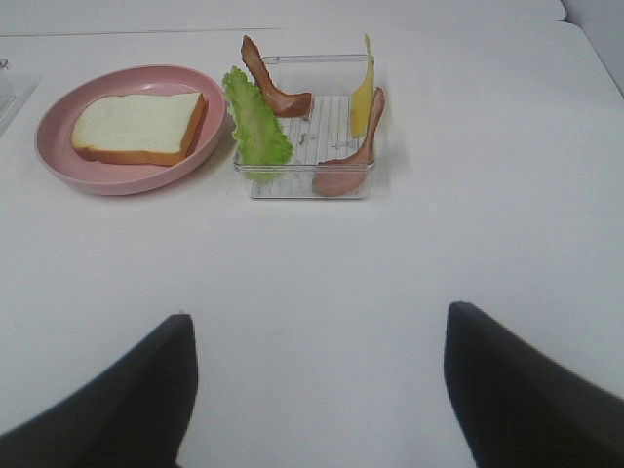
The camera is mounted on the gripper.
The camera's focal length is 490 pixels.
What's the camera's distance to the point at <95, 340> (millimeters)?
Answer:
Roughly 392 mm
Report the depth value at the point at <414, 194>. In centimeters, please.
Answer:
Roughly 47 cm
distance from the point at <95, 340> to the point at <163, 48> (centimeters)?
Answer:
Roughly 44 cm
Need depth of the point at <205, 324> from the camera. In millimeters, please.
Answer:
Roughly 395 mm
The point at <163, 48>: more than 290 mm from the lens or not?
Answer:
Yes
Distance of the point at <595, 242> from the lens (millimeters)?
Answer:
Roughly 423 mm
